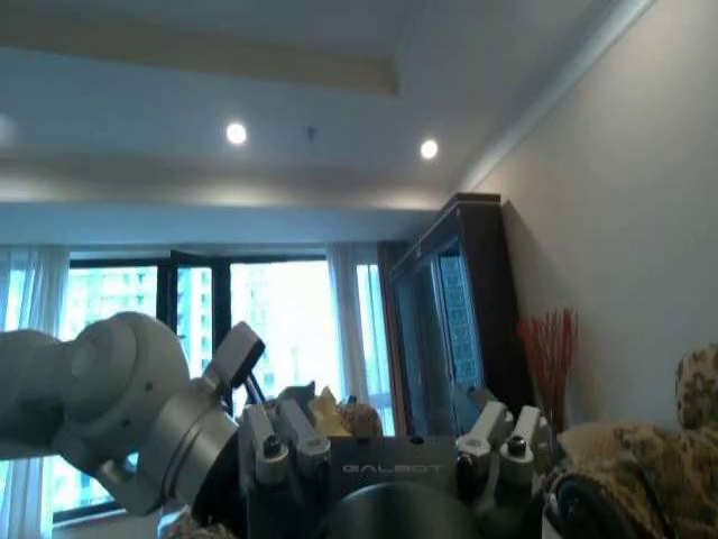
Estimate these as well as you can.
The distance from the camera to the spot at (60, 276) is 149.0 inches.
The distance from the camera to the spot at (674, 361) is 71.2 inches.
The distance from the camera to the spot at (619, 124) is 82.2 inches.
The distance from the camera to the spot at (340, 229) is 157.6 inches.
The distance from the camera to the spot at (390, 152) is 129.4 inches.
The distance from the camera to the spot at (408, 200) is 146.9 inches.
